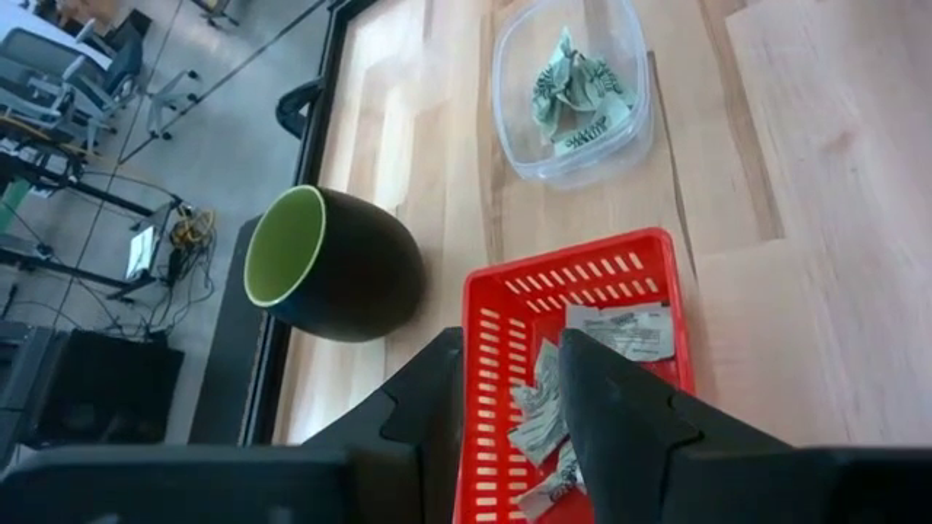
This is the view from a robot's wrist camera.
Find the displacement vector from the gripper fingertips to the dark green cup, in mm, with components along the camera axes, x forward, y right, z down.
(178, -94, -20)

